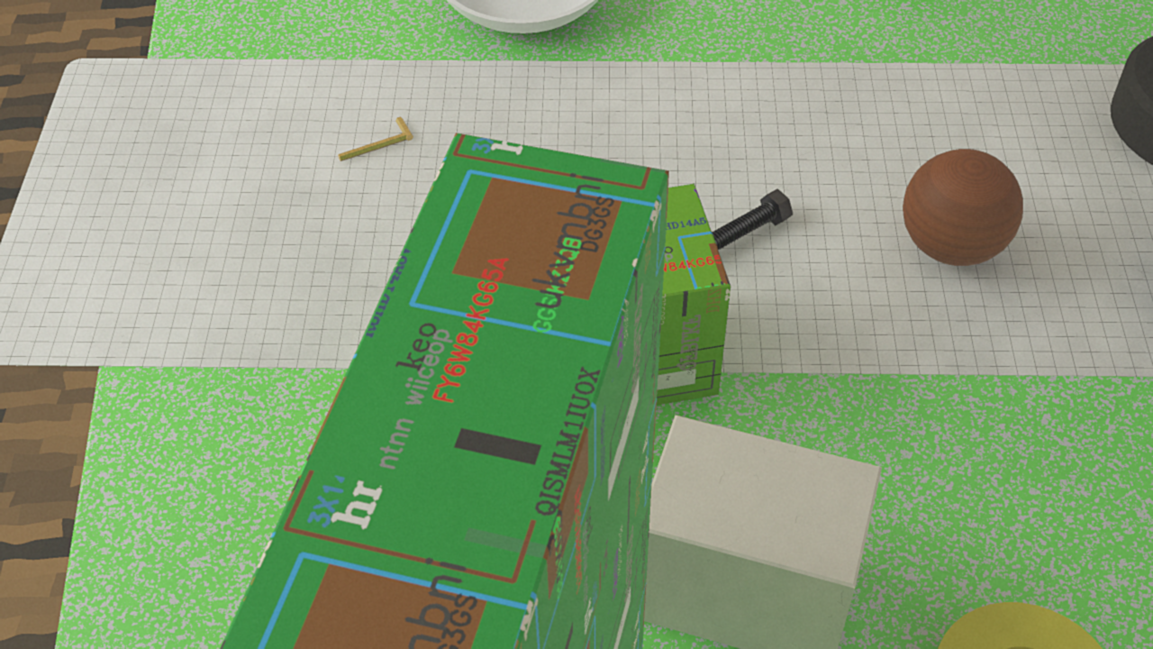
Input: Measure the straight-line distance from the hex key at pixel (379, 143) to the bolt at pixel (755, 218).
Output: The hex key at pixel (379, 143) and the bolt at pixel (755, 218) are 205mm apart.
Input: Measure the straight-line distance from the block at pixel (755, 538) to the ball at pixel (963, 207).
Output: The block at pixel (755, 538) and the ball at pixel (963, 207) are 223mm apart.
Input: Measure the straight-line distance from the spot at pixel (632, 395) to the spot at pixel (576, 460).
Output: The spot at pixel (632, 395) and the spot at pixel (576, 460) are 72mm apart.
